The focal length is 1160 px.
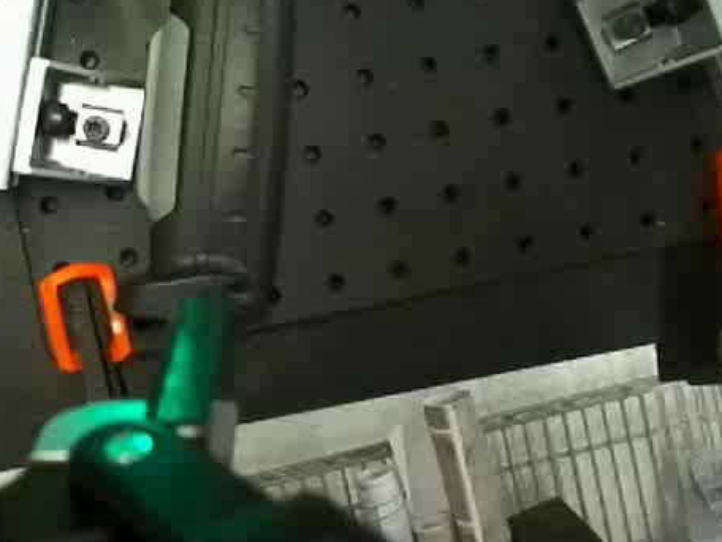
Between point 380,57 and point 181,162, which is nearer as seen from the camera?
point 181,162

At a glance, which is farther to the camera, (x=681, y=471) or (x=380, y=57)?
(x=681, y=471)

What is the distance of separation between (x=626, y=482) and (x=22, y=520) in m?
1.12

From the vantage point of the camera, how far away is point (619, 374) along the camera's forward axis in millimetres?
1191

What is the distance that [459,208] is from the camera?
456 millimetres

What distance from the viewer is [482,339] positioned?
1.555ft

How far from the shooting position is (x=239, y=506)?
10.6 cm

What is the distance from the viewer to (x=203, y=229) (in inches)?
16.02

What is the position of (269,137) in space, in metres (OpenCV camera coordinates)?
(-0.033, -0.049, 0.420)

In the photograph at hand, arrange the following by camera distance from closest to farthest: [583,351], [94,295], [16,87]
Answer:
[16,87] → [94,295] → [583,351]

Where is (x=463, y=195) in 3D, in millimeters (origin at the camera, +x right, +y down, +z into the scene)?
(40, -30, 456)

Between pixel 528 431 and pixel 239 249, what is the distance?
0.79 m

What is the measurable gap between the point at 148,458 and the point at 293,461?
3.536 feet

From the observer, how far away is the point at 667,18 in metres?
0.44

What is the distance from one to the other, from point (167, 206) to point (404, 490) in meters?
0.74

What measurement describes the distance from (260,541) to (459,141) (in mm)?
368

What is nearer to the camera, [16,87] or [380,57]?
[16,87]

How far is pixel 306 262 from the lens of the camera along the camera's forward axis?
452mm

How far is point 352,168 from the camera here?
0.45m

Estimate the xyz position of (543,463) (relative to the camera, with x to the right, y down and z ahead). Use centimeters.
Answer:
(18.1, 19.0, 116.3)

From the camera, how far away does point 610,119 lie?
459 mm

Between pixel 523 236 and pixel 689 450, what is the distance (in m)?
0.79

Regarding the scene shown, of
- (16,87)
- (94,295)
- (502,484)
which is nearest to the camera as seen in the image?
(16,87)
